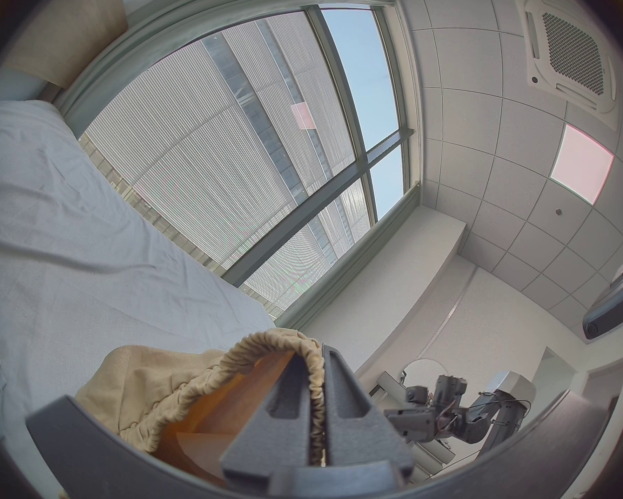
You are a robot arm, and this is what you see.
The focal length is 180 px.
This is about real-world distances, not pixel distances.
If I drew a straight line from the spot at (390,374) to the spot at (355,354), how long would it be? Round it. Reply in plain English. I'd say 91 centimeters.
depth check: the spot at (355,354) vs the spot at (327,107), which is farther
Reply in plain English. I'd go with the spot at (355,354).
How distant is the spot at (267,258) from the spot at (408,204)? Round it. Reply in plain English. My estimate is 211 centimeters.
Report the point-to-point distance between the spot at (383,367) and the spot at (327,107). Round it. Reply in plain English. 304 centimeters or so.
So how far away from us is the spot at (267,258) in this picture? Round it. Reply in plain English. 141 centimeters from the camera.
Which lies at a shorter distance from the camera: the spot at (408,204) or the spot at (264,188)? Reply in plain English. The spot at (264,188), it seems.
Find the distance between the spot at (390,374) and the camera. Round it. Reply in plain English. About 204 centimeters.
